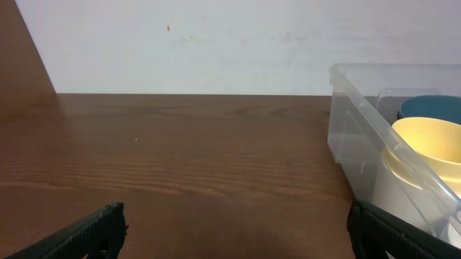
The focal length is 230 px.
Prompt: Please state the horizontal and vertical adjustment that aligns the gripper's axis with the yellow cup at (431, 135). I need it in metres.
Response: right: 0.205 m and down: 0.037 m

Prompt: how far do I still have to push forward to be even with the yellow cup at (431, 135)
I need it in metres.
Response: about 0.140 m

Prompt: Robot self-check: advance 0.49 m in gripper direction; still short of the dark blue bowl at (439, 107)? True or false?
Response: false

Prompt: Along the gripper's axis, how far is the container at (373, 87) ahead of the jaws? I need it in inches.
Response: about 11.7 in

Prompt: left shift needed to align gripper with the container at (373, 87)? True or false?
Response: false

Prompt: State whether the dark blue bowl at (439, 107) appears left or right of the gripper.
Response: right

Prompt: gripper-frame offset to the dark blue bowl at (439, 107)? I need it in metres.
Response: right: 0.318 m, down: 0.053 m and forward: 0.263 m

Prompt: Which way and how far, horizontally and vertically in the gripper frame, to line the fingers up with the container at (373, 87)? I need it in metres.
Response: right: 0.229 m and down: 0.031 m

